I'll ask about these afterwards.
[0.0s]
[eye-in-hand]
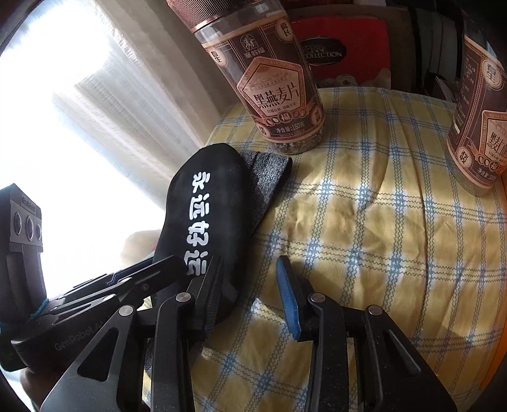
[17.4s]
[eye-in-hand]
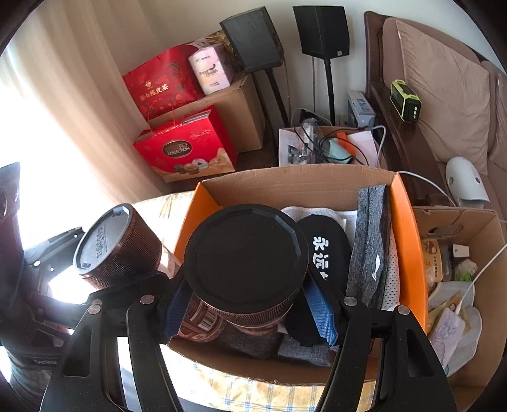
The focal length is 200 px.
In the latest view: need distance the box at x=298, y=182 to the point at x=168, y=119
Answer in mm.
The vector from the box at x=298, y=182 to the point at x=168, y=119 has a length of 537 millimetres.
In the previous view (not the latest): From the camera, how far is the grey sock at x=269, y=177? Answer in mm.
From where the picture was taken, the grey sock at x=269, y=177 is about 148 millimetres away.
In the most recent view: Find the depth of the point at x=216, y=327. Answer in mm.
The distance between the lens and the point at x=216, y=327 is 173 millimetres.
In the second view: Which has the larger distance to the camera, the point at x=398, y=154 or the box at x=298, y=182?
Out of the point at x=398, y=154 and the box at x=298, y=182, the one further from the camera is the point at x=398, y=154.
